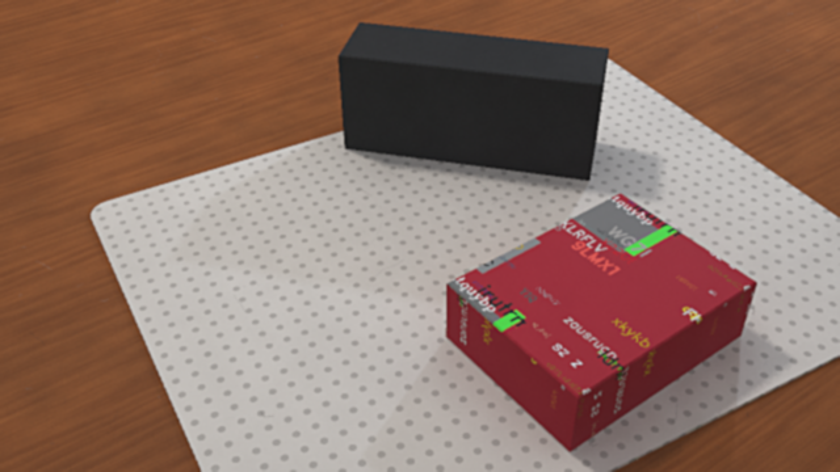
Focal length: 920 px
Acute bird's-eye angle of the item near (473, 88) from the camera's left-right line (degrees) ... 14 deg
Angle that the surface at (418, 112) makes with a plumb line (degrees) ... 0 deg
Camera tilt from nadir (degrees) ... 50 deg
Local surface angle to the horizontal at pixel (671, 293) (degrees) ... 0 deg
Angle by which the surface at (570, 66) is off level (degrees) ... 0 deg
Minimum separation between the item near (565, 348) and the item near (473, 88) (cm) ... 5.8 cm
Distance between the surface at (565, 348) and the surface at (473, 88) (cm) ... 18.6 cm
